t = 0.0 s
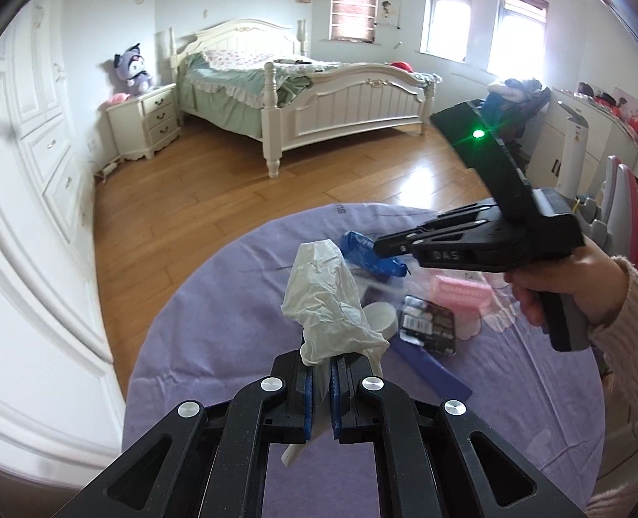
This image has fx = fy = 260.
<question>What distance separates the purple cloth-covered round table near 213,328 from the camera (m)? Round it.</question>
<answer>0.22</answer>
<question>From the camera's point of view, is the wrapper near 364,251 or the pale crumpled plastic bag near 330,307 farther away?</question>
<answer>wrapper</answer>
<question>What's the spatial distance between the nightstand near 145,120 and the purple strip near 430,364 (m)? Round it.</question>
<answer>2.45</answer>
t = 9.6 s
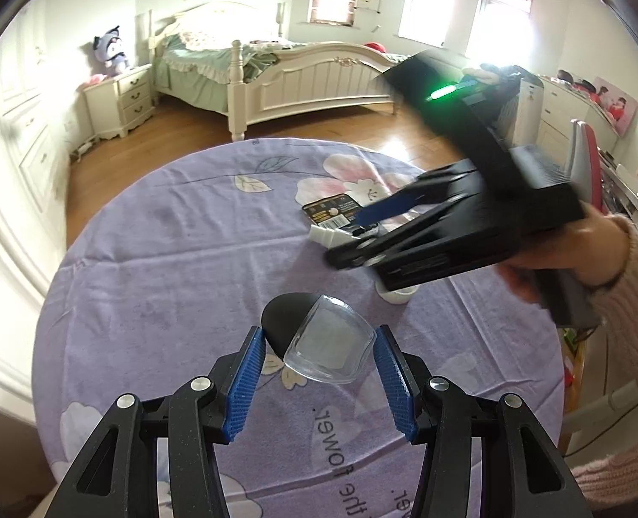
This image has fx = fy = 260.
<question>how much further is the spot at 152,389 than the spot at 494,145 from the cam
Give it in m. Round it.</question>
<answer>0.06</answer>
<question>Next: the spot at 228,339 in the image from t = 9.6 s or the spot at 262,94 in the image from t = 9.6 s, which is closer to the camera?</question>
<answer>spot at 228,339 in the image from t = 9.6 s</answer>
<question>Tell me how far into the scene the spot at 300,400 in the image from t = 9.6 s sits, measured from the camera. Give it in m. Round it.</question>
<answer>0.15</answer>
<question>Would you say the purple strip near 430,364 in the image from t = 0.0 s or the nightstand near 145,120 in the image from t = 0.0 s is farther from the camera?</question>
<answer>nightstand</answer>
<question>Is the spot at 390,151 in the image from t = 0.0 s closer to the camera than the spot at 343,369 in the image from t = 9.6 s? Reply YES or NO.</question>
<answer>NO.</answer>
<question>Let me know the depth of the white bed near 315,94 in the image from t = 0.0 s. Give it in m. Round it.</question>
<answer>1.34</answer>
